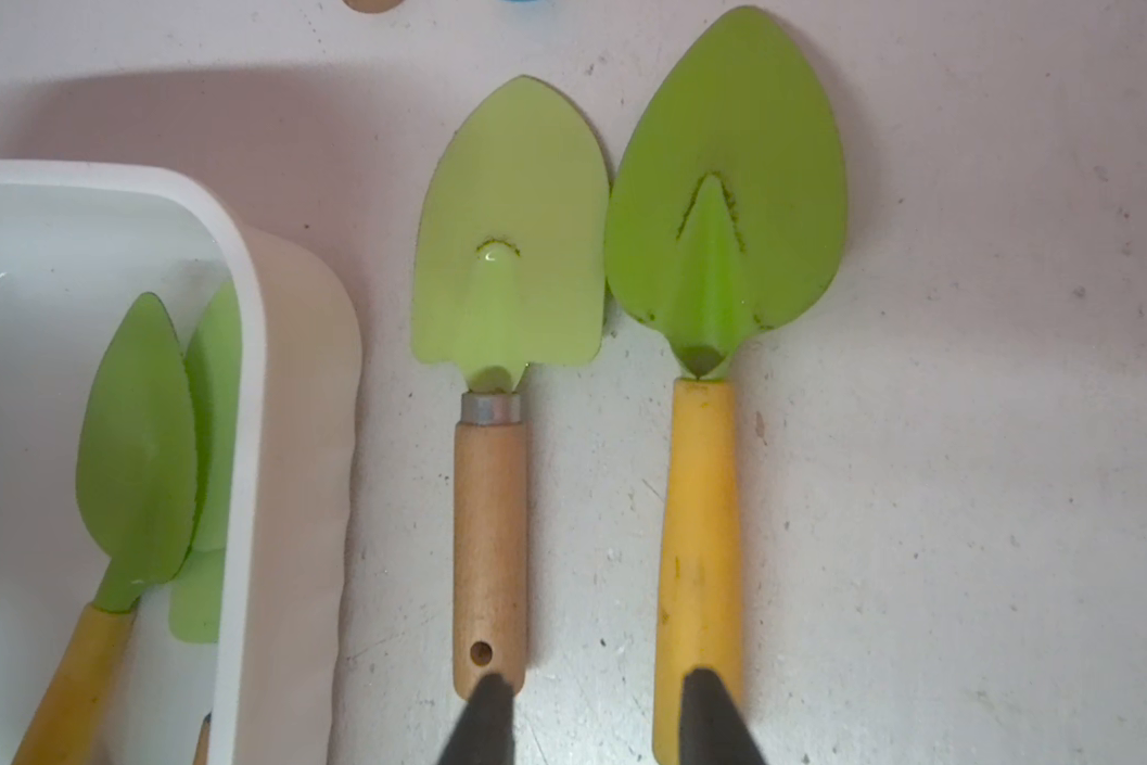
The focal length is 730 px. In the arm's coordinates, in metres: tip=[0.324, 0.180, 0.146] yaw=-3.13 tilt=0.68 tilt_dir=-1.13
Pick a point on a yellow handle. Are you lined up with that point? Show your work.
Yellow handle: at (704, 536)
Spot straight below the gripper: (723, 559)
Error right in the picture ≈ -0.005 m
Error up in the picture ≈ 0.005 m
Picture right, in the arm's axes = (cos(yaw), sin(yaw)) = (cos(-3.13), sin(-3.13)) = (-1.000, -0.012)
Picture up, in the arm's axes = (-sin(yaw), cos(yaw)) = (0.012, -1.000)
Move = error right * picture right + error up * picture up = -0.005 * (-1.000, -0.012) + 0.005 * (0.012, -1.000) = (0.005, -0.005) m
Goal = tip + move = (0.324, 0.180) + (0.005, -0.005) = (0.329, 0.175) m
Length of the move = sqrt(0.005^2 + (-0.005)^2) = 0.007 m
Lined up (within 0.02 m)? 0.007 < 0.02, so yes
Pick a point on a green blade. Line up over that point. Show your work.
Green blade: at (509, 269)
Spot straight below the gripper: (723, 559)
Error right in the picture ≈ -0.069 m
Error up in the picture ≈ 0.079 m
Picture right, in the arm's axes = (cos(yaw), sin(yaw)) = (cos(-3.13), sin(-3.13)) = (-1.000, -0.012)
Picture up, in the arm's axes = (-sin(yaw), cos(yaw)) = (0.012, -1.000)
Move = error right * picture right + error up * picture up = -0.069 * (-1.000, -0.012) + 0.079 * (0.012, -1.000) = (0.070, -0.078) m
Goal = tip + move = (0.324, 0.180) + (0.070, -0.078) = (0.394, 0.102) m
Length of the move = sqrt(0.070^2 + (-0.078)^2) = 0.105 m
Lined up before moving (within 0.02 m)? 0.105 >= 0.02, so no
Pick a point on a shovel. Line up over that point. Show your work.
Shovel: at (726, 215)
Spot straight below the gripper: (723, 559)
Error right in the picture ≈ 0.003 m
Error up in the picture ≈ 0.088 m
Picture right, in the arm's axes = (cos(yaw), sin(yaw)) = (cos(-3.13), sin(-3.13)) = (-1.000, -0.012)
Picture up, in the arm's axes = (-sin(yaw), cos(yaw)) = (0.012, -1.000)
Move = error right * picture right + error up * picture up = 0.003 * (-1.000, -0.012) + 0.088 * (0.012, -1.000) = (-0.002, -0.088) m
Goal = tip + move = (0.324, 0.180) + (-0.002, -0.088) = (0.322, 0.092) m
Length of the move = sqrt((-0.002)^2 + (-0.088)^2) = 0.088 m
Lined up before moving (within 0.02 m)? 0.088 >= 0.02, so no
